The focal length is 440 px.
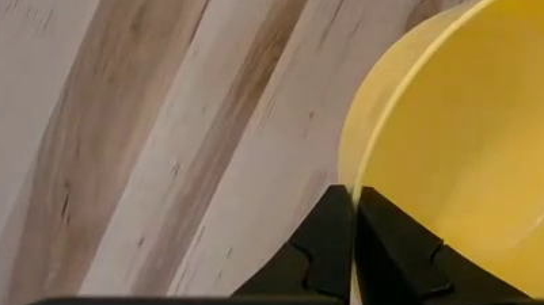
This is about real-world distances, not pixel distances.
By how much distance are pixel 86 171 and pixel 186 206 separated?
0.054 meters

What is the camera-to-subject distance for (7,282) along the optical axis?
241 mm

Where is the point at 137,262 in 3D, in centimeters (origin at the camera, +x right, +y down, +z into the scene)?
(-7.4, 6.1, 25.3)

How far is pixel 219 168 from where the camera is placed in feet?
0.810

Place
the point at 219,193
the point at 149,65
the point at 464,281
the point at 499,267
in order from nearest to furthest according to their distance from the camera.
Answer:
the point at 464,281 → the point at 499,267 → the point at 149,65 → the point at 219,193

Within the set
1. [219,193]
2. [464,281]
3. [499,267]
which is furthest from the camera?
[219,193]

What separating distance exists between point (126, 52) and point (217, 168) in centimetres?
7.6

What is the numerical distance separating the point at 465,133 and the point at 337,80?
113 millimetres

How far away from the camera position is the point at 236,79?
9.22 inches

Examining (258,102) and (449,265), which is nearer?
(449,265)

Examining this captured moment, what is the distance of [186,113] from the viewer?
234 mm

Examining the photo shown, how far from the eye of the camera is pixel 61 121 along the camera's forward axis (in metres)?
0.222

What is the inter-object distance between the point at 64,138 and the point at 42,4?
6.3 centimetres

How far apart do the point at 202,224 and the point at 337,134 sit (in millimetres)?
93

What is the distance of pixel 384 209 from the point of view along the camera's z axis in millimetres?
89

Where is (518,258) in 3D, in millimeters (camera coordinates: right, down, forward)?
(89, 38, 151)

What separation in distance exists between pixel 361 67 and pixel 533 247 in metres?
0.135

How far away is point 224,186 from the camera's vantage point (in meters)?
0.251

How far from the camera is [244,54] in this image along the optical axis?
231 mm

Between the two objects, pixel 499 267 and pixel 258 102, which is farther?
pixel 258 102

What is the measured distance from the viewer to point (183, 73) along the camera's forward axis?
0.228 m

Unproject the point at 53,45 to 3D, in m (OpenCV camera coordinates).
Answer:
(-0.101, -0.050, 0.211)

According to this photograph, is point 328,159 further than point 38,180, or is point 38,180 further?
point 328,159
